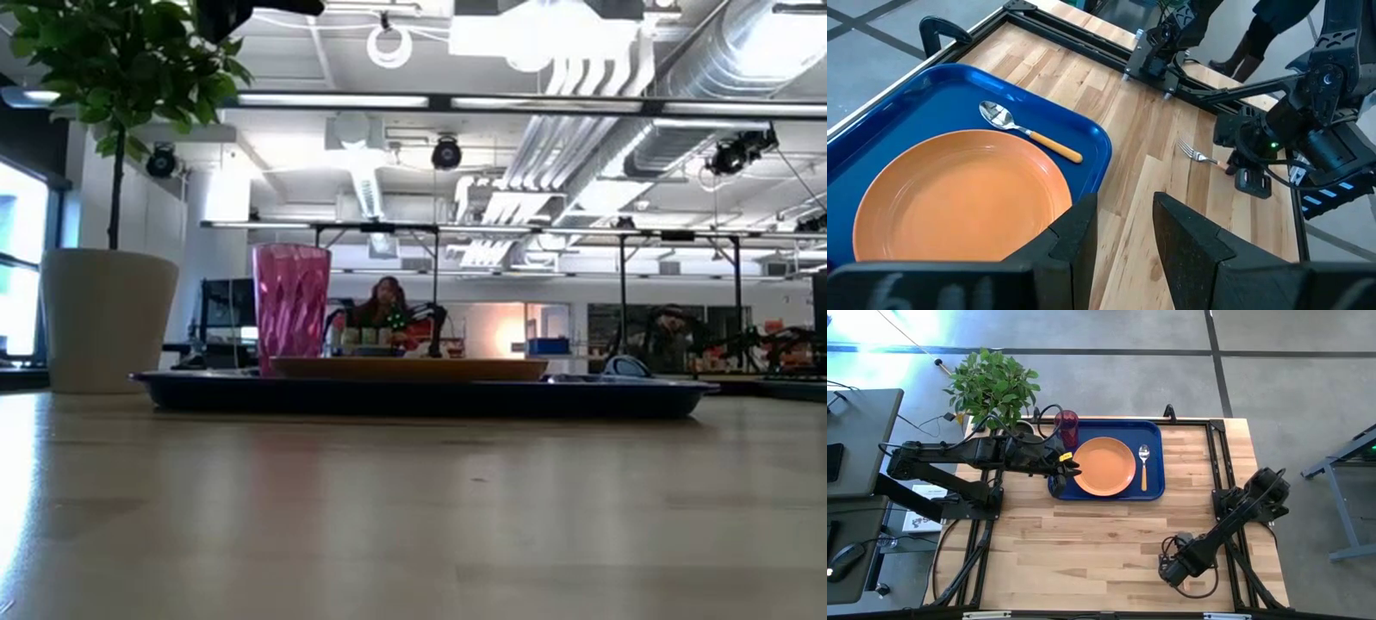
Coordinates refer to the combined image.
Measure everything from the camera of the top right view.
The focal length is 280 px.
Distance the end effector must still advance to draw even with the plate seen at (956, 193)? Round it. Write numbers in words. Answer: twenty-five centimetres
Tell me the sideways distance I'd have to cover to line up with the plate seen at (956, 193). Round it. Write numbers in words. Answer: twenty-two centimetres left
